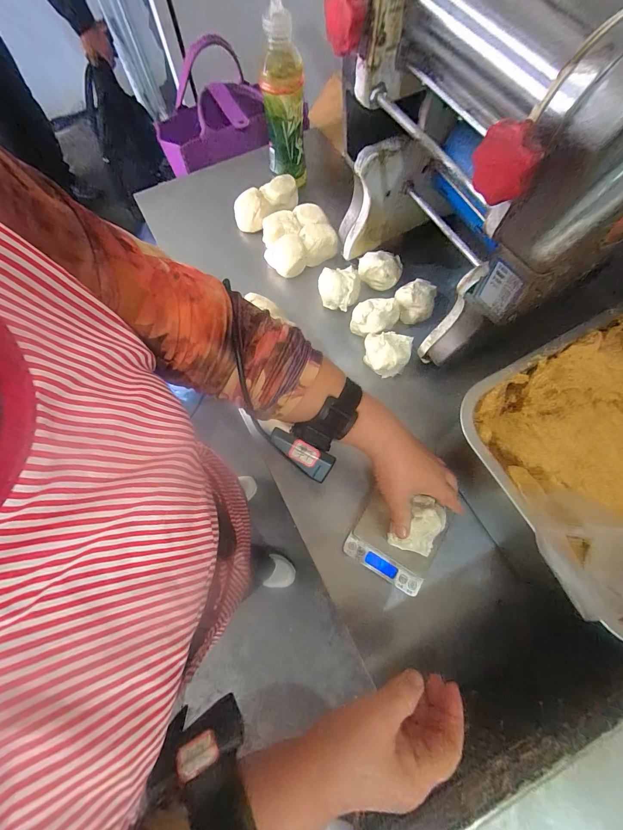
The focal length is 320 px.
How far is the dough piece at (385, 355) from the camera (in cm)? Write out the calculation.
Endpoints: (363, 356), (411, 355)
Actual span ≈ 7.2 cm
Span in the image = √((411 - 363)² + (356 - 355)²) = 48 px
Depth = focal length · actual span / span in the image = 320 · 7.2 / 48 = 48.0 cm
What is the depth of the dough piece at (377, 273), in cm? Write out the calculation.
Endpoints: (357, 270), (402, 270)
Actual span ≈ 7.5 cm
Span in the image = 402 - 357 = 45 px
Depth = focal length · actual span / span in the image = 320 · 7.5 / 45 = 53.3 cm
